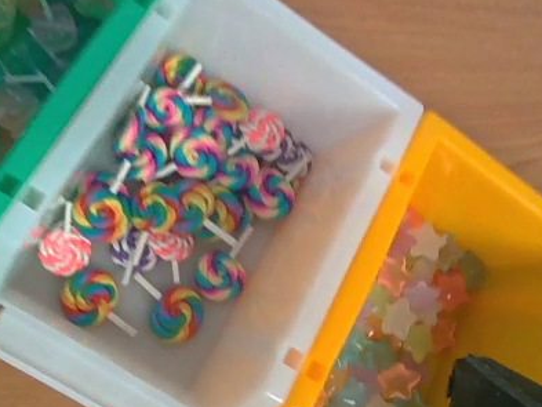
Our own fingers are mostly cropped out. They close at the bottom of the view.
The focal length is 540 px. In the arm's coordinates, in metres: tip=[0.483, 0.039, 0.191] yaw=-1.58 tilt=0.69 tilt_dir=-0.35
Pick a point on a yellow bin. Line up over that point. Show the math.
Yellow bin: at (534, 316)
Spot straight below the gripper: (105, 341)
Error right in the image ≈ 0.201 m
Error up in the image ≈ 0.011 m
Image right, in the arm's axes = (cos(yaw), sin(yaw)) = (cos(-1.58), sin(-1.58)) = (-0.009, -1.000)
Image up, in the arm's axes = (-sin(yaw), cos(yaw)) = (1.000, -0.009)
Move = error right · image right + error up · image up = 0.201 · (-0.009, -1.000) + 0.011 · (1.000, -0.009) = (0.009, -0.201) m
Target = tip + move = (0.483, 0.039) + (0.009, -0.201) = (0.492, -0.162) m
Length of the move = √(0.009² + (-0.201)²) = 0.201 m
Already lined up (within 0.02 m)? 0.201 ≥ 0.02, so no
